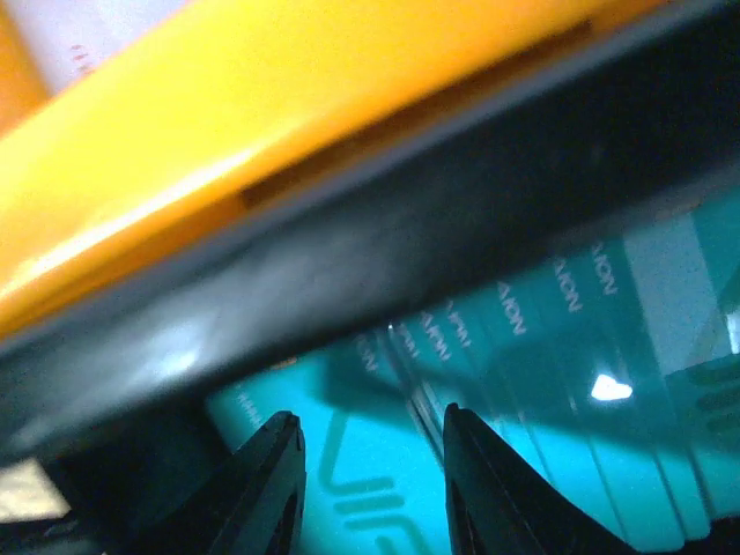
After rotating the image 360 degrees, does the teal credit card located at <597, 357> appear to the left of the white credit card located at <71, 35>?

No.

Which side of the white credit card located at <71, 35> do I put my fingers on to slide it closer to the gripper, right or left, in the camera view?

Left.

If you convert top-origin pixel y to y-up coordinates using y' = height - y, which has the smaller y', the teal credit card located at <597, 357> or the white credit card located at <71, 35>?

The teal credit card.

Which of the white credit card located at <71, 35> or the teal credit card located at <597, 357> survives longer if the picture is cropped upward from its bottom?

The white credit card.

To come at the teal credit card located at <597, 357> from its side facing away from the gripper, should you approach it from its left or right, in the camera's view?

Right.

